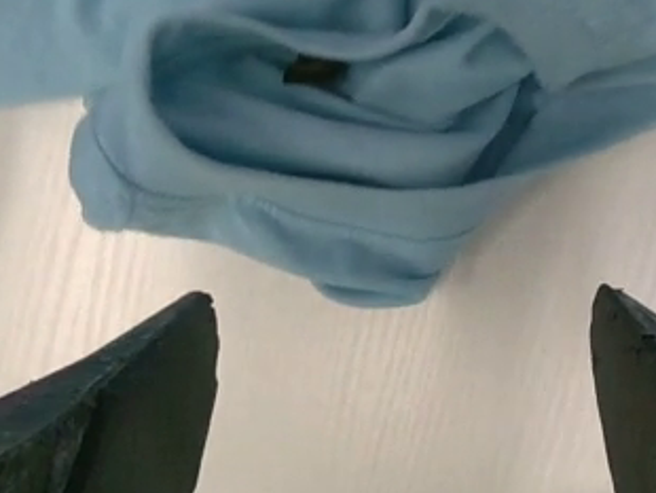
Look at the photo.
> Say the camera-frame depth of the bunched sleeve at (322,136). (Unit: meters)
About 0.257 m.
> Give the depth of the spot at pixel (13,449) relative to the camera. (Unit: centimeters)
Estimated at 8.3 cm.
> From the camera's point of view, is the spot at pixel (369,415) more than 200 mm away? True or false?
True.
